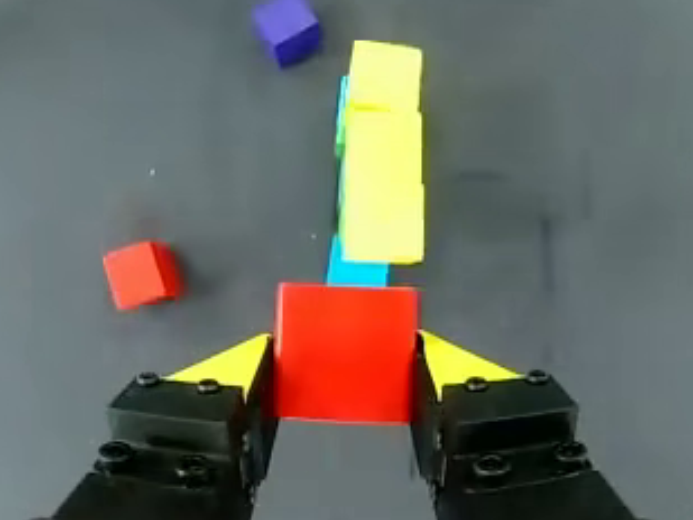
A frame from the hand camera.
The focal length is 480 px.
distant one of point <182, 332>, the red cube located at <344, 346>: point <182, 332>
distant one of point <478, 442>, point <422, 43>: point <422, 43>
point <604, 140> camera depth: 28.0 centimetres
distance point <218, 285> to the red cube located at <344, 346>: 17.5 centimetres
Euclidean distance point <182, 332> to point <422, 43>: 23.2 centimetres
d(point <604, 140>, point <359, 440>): 24.8 centimetres
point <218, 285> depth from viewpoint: 26.6 centimetres
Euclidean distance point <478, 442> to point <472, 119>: 23.9 centimetres
